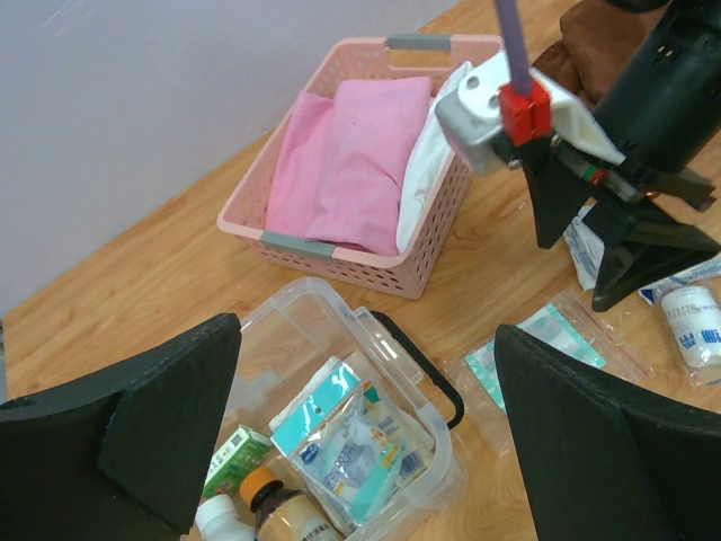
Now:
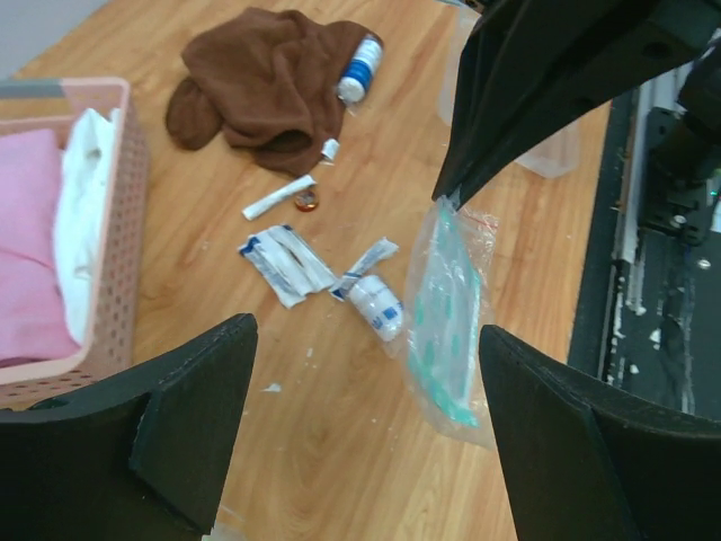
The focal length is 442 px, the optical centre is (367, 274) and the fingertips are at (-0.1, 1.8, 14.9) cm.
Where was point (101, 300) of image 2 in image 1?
[426, 223]
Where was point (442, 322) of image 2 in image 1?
out of view
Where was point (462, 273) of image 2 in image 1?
out of view
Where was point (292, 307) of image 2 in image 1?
[589, 290]
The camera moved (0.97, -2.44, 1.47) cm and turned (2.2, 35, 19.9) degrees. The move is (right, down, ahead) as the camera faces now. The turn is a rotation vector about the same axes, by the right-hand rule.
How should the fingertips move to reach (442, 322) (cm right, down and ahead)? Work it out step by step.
Same point in image 1: out of view, so can't triangulate
Depth ≈ 17.8 cm
Right of the camera = (x - centre x) × depth / focal length = (442 - 367) × 17.8 / 442 = 3.0 cm
Down from the camera = (y - centre y) × depth / focal length = (322 - 274) × 17.8 / 442 = 1.9 cm
From the fingertips = (right, down, depth) - fingertips = (3.0, 1.9, 17.8) - (-0.1, 1.8, 14.9) = (3.1, 0.1, 2.9) cm
Between the fingers? no
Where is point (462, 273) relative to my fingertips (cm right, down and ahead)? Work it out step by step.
Same point in image 1: out of view, so can't triangulate
Depth ≈ 20.0 cm
Right of the camera = (x - centre x) × depth / focal length = (462 - 367) × 20.0 / 442 = 4.3 cm
Down from the camera = (y - centre y) × depth / focal length = (273 - 274) × 20.0 / 442 = 0.0 cm
From the fingertips = (right, down, depth) - fingertips = (4.3, 0.0, 20.0) - (-0.1, 1.8, 14.9) = (4.4, -1.8, 5.1) cm
Between the fingers? no
